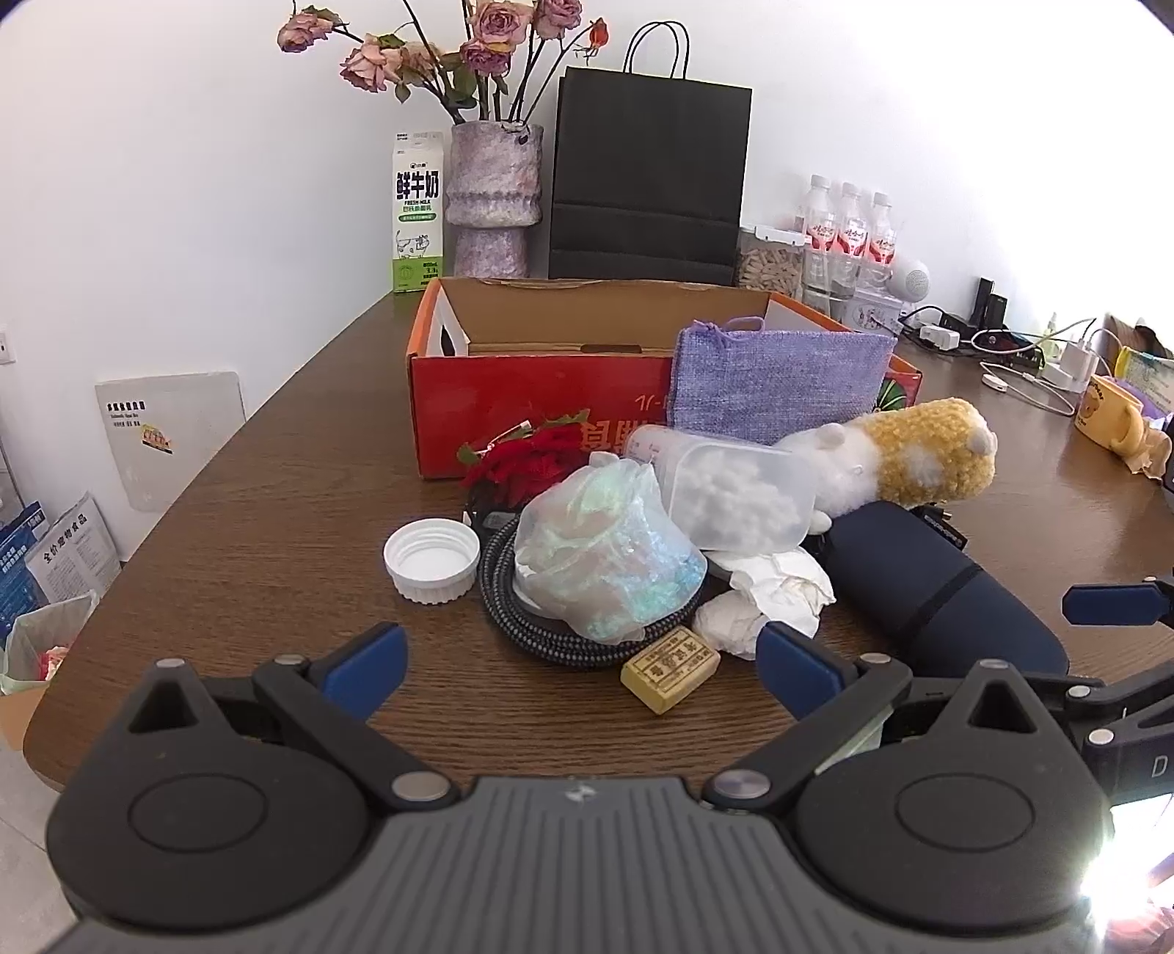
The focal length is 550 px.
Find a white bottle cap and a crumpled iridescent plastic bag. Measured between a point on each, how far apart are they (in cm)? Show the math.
White bottle cap: pixel (431, 559), depth ≈ 22.4 cm
Crumpled iridescent plastic bag: pixel (603, 559), depth ≈ 17.1 cm
Gap in the image plane ≈ 7.1 cm
Depth gap = 22.4 − 17.1 = 5.3 cm
Distance = √(gap in the image plane² + depth gap²) = √(7.1² + 5.3²) = 8.9 cm
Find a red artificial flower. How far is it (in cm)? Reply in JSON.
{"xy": [537, 464], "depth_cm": 25.9}
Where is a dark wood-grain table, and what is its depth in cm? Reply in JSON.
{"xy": [295, 515], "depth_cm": 26.3}
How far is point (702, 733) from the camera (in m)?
0.175
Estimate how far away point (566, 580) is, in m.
0.173
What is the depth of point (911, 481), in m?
0.243
